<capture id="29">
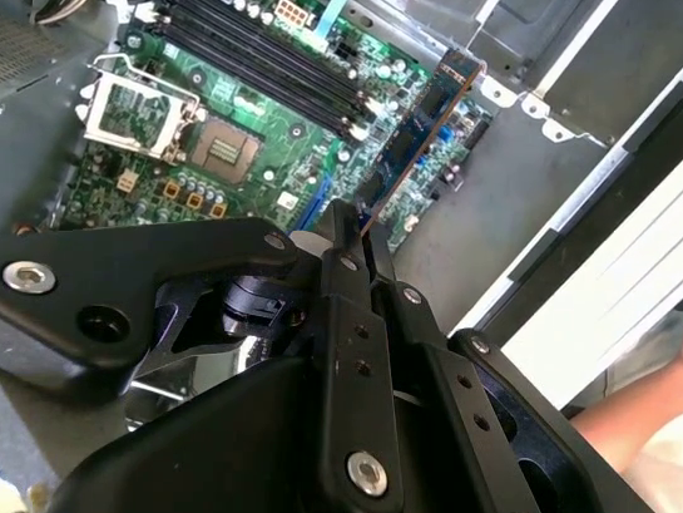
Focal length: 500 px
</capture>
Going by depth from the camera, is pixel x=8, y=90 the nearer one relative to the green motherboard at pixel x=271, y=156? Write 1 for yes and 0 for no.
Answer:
1
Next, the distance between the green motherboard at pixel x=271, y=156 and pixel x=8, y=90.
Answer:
17.5 centimetres
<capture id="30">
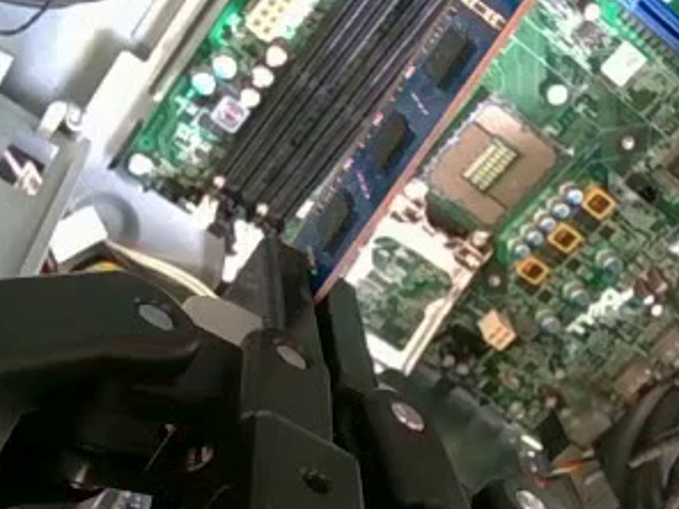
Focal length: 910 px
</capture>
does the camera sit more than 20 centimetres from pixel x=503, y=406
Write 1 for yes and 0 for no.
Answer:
1
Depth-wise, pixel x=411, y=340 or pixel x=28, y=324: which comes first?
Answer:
pixel x=28, y=324
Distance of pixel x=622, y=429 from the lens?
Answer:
36.3 centimetres
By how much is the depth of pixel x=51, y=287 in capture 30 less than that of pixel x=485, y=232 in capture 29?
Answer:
21.4 centimetres
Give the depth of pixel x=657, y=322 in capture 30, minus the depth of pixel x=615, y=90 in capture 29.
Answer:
15.1 centimetres
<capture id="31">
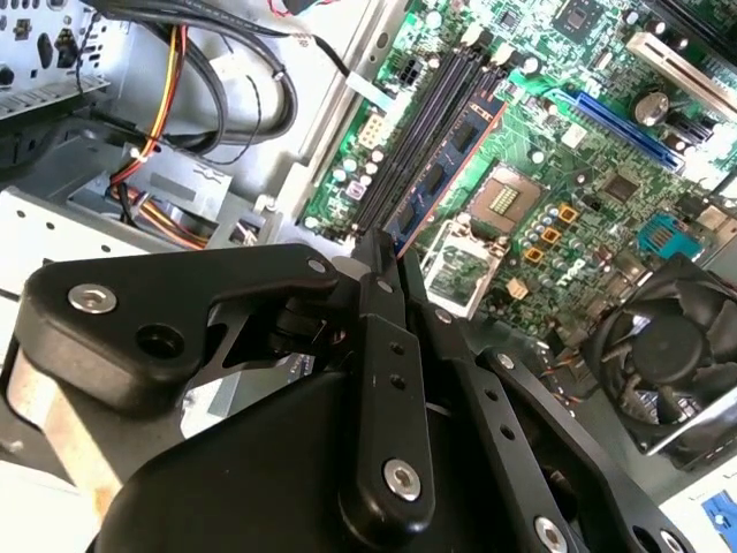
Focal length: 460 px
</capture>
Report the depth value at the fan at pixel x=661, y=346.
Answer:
27.0 centimetres
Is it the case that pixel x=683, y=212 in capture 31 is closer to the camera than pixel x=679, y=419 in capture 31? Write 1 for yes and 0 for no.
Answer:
0
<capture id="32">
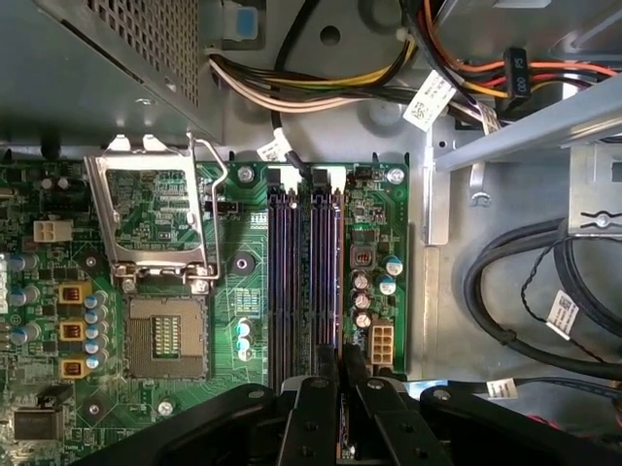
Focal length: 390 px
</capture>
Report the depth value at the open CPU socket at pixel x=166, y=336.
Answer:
18.9 centimetres
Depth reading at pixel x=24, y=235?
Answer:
18.7 centimetres
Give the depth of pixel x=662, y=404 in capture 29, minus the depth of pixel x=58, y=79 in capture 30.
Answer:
33.5 centimetres
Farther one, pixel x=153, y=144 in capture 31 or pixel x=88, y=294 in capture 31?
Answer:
pixel x=153, y=144 in capture 31
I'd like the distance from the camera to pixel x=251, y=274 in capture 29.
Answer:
10.5 centimetres
